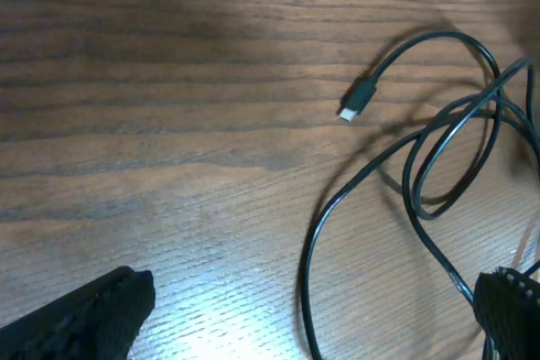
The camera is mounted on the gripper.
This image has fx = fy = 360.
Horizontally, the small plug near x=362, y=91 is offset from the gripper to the right.
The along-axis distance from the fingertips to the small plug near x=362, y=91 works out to 13.9 centimeters.
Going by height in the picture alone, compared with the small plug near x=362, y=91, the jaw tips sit lower.
